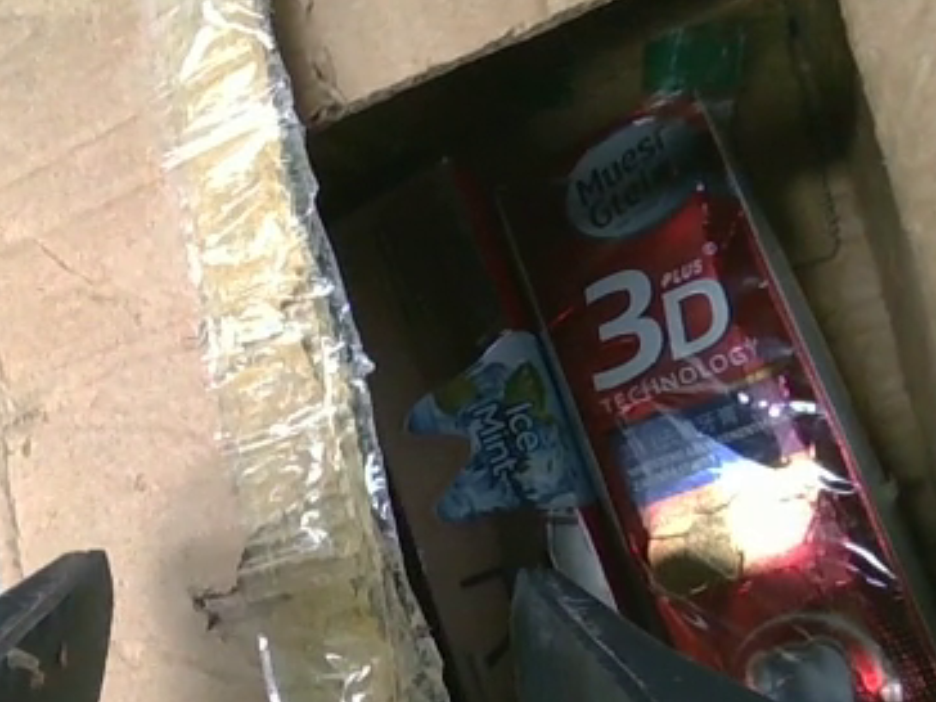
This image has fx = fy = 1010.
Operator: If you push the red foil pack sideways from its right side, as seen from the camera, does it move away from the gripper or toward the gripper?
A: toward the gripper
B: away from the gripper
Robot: A
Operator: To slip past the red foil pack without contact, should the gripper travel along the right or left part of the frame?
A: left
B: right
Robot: A
